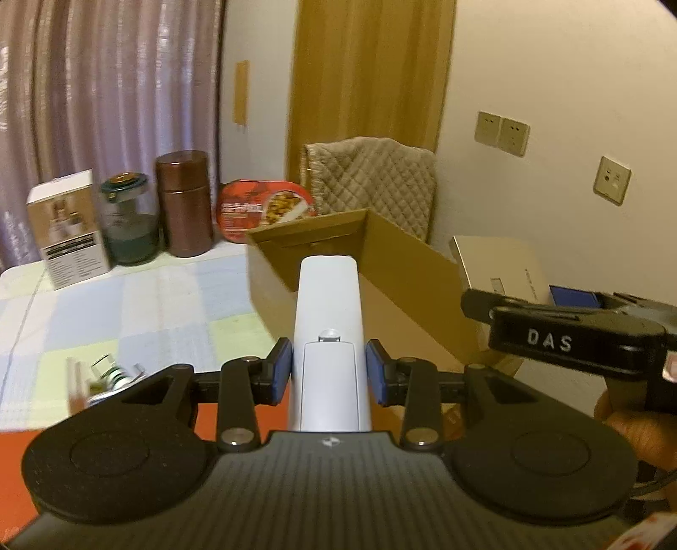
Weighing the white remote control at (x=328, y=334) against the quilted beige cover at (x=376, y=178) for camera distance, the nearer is the white remote control.
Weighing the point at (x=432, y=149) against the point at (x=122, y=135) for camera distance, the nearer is the point at (x=432, y=149).
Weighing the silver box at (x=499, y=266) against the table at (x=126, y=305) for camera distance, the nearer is the silver box.
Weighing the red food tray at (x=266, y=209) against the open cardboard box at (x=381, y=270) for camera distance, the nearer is the open cardboard box.
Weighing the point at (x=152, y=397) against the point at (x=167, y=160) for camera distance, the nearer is the point at (x=152, y=397).
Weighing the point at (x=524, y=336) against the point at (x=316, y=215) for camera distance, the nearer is the point at (x=524, y=336).
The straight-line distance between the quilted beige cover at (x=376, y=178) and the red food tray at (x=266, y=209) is 12.6 in.
